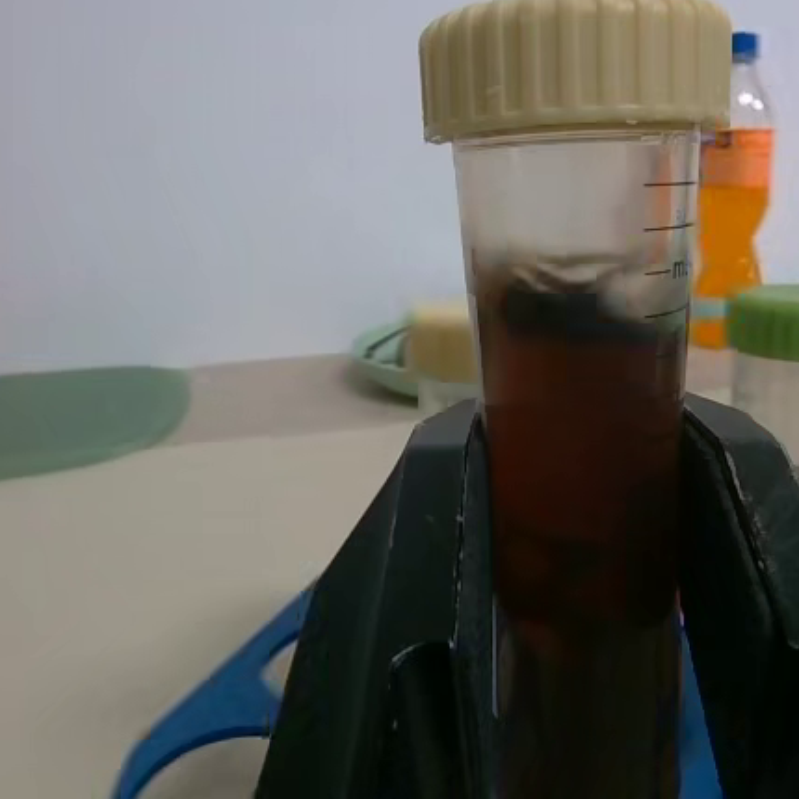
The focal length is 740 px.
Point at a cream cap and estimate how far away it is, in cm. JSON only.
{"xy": [537, 60], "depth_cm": 6.7}
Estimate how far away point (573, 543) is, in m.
0.079
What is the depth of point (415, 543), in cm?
6.5
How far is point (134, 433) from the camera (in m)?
0.413
